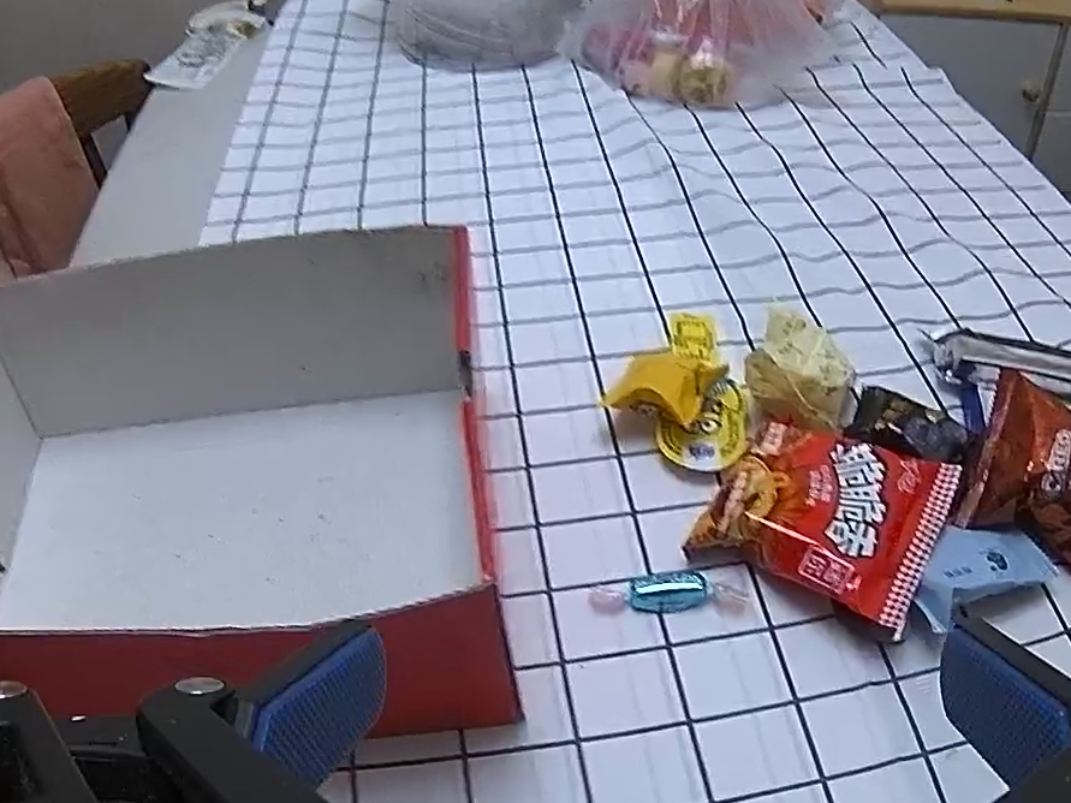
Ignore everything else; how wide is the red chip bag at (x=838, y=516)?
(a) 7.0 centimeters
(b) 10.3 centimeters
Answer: b
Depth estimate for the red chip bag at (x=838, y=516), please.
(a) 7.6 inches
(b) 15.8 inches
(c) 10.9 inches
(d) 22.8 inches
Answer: b
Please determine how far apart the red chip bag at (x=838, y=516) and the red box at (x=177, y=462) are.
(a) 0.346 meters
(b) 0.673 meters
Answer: a
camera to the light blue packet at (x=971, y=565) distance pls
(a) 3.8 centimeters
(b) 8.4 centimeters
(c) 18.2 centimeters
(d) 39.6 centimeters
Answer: d
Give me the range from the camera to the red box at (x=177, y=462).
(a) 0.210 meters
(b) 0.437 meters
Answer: b
